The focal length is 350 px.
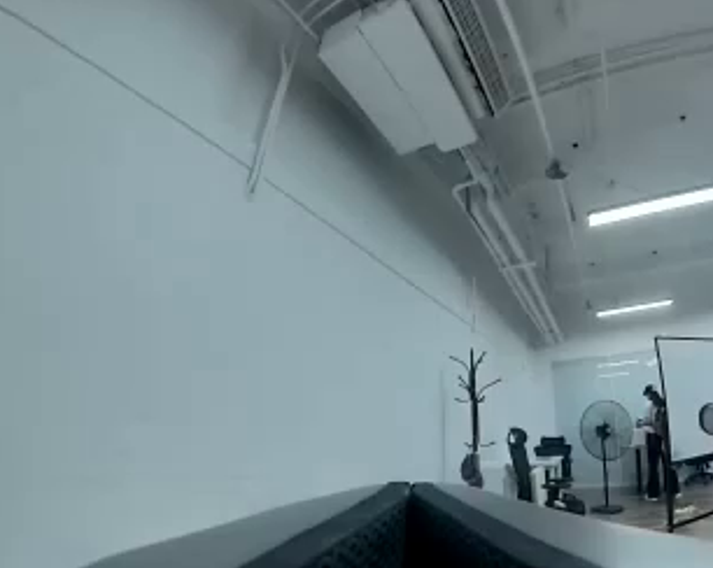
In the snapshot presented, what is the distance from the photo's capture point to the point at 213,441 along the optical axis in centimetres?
103.5

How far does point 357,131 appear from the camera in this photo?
7.117ft

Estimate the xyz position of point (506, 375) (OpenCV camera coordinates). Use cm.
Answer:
(177.9, 109.1, 386.0)

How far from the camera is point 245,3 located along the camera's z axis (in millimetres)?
1515

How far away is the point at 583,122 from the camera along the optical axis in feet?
8.449

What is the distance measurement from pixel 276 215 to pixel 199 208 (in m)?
0.360

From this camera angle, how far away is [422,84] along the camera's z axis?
1726 millimetres

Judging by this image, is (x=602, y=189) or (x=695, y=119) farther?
(x=602, y=189)

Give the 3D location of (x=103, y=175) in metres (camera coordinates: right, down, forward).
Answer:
(-0.743, -0.324, 0.928)

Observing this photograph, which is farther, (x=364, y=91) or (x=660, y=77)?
(x=660, y=77)

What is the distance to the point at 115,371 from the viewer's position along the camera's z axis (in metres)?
0.861

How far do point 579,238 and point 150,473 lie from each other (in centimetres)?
511.2

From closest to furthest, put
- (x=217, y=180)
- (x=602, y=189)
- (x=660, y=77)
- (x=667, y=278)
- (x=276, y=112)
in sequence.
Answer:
(x=217, y=180) → (x=276, y=112) → (x=660, y=77) → (x=602, y=189) → (x=667, y=278)

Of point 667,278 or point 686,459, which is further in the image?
point 667,278

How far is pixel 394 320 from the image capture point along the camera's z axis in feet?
6.822

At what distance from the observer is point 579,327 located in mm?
5267

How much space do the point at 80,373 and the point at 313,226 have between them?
1.119 m

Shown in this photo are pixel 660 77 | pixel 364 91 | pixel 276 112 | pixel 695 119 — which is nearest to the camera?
pixel 276 112

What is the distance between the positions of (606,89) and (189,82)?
8.660 ft

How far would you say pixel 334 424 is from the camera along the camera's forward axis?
1.481 metres

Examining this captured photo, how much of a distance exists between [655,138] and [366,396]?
345.6cm

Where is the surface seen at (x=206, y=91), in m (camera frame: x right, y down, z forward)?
(-0.595, -0.751, 1.273)

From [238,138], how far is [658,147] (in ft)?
11.939
